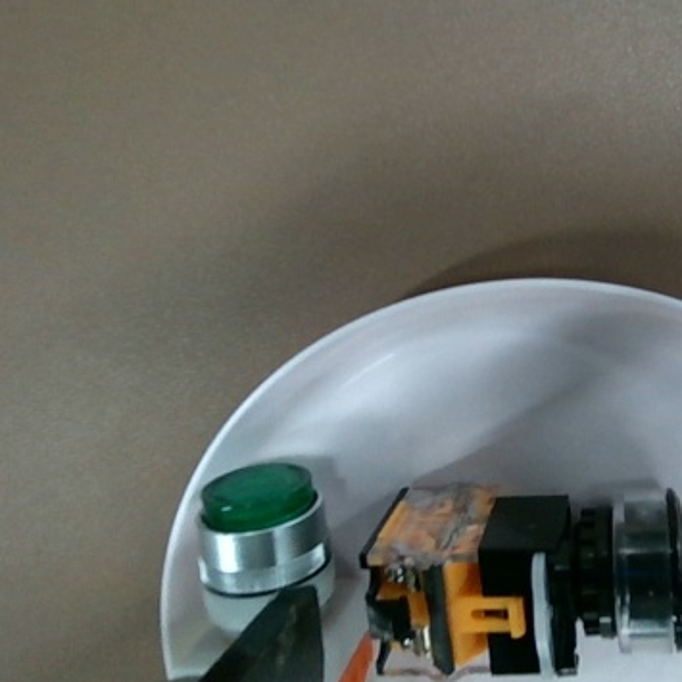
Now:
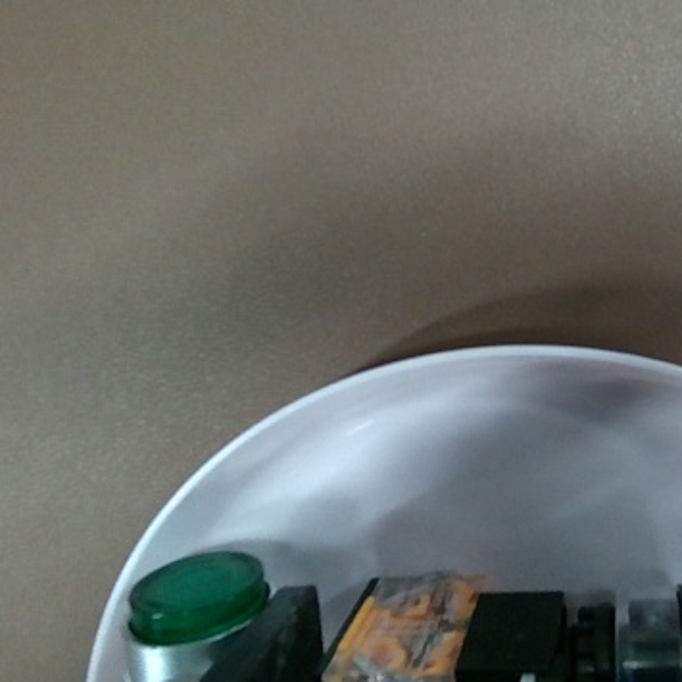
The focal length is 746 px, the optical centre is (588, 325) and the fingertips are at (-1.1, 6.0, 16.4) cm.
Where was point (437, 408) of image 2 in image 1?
[459, 337]
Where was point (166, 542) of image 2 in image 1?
[226, 455]
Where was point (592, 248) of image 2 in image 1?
[594, 197]
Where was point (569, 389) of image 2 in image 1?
[575, 320]
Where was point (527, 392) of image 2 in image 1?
[538, 323]
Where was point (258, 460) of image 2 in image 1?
[304, 383]
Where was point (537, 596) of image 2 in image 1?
[545, 498]
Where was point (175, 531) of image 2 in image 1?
[234, 446]
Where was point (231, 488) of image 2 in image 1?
[281, 409]
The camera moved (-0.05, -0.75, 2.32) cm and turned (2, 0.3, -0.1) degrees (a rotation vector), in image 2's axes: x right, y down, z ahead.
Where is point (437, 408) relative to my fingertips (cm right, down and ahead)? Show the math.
In image 1: (459, 337)
Lens distortion: small
Without the rotation = (459, 337) rotated by (-2, -0.3, 0.1) degrees = (455, 363)
Disparity in y = 363 - 408 = -45 px
Pixels from centre = 363 - 325 = 38 px
Depth = (focal length * move down - pixels from centre * move ahead) / disparity = (746 * (-0.75) - 38 * 2.32) / (-45) = (-559.5 - 88.16) / (-45) = -647.66 / (-45) = 14.4 cm
Right of the camera = (x - centre x) * depth / focal length = (437 - 588) * 14.4 / 746 = -2.9 cm
Down from the camera = (y - centre y) * depth / focal length = (408 - 325) * 14.4 / 746 = 1.6 cm
From the fingertips = (right, down, depth) - fingertips = (-2.9, 1.6, 14.4) - (-1.1, 6.0, 16.4) = (-1.8, -4.4, -2.0) cm
Between the fingers? no
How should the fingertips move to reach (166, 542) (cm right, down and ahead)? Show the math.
In image 1: (226, 455)
Lens distortion: small
Without the rotation = (226, 455) rotated by (-2, -0.3, 0.1) degrees = (218, 482)
Disparity in y = 482 - 542 = -60 px
Pixels from centre = 482 - 325 = 157 px
Depth = (focal length * move down - pixels from centre * move ahead) / disparity = (746 * (-0.75) - 157 * 2.32) / (-60) = (-559.5 - 364.24) / (-60) = -923.74 / (-60) = 15.4 cm
Right of the camera = (x - centre x) * depth / focal length = (166 - 588) * 15.4 / 746 = -8.7 cm
Down from the camera = (y - centre y) * depth / focal length = (542 - 325) * 15.4 / 746 = 4.5 cm
From the fingertips = (right, down, depth) - fingertips = (-8.7, 4.5, 15.4) - (-1.1, 6.0, 16.4) = (-7.6, -1.5, -1.0) cm
Between the fingers? no
